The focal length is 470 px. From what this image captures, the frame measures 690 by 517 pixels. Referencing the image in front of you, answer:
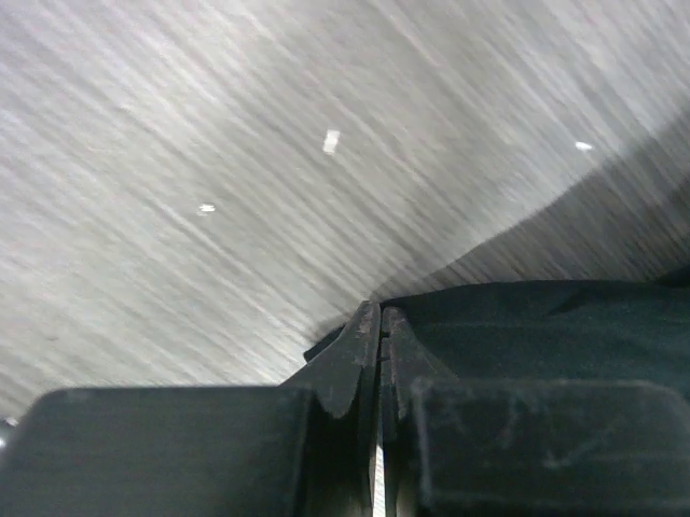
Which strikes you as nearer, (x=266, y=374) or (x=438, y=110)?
(x=438, y=110)

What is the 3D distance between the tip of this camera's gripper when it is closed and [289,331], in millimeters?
31

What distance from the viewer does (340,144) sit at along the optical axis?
130 millimetres

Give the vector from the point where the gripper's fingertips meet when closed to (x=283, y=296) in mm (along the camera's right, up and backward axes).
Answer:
(-30, 6, -4)

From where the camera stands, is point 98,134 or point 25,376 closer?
point 98,134

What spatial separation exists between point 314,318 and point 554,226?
8.1 cm

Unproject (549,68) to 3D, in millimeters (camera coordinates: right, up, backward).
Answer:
(53, 49, -116)

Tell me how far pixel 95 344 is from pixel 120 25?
0.104m

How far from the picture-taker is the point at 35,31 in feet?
0.416

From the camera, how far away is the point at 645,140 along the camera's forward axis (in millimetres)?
120

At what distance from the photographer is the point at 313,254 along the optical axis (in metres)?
0.145

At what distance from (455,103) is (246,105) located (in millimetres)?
56

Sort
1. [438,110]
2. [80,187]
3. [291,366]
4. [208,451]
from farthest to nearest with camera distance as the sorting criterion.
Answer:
[291,366] > [80,187] > [438,110] > [208,451]

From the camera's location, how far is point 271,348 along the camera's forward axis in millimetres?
162

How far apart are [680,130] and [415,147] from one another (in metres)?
0.072

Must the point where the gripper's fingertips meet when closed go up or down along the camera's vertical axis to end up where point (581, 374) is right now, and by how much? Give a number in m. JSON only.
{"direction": "down", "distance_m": 0.020}

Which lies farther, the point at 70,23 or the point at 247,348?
the point at 247,348

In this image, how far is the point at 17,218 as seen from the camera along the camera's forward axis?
0.151 metres

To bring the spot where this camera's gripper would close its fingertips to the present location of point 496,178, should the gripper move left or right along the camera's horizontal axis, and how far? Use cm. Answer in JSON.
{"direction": "right", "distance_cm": 3.2}

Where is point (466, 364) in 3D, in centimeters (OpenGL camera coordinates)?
(4.2, -3.7, -15.8)

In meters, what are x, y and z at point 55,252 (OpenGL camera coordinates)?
(-0.091, 0.002, -0.155)

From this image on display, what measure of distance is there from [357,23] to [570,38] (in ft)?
0.177

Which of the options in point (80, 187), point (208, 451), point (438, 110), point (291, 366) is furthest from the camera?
point (291, 366)

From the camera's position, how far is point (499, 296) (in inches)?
5.67

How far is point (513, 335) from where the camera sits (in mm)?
151

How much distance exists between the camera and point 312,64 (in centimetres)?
12.2
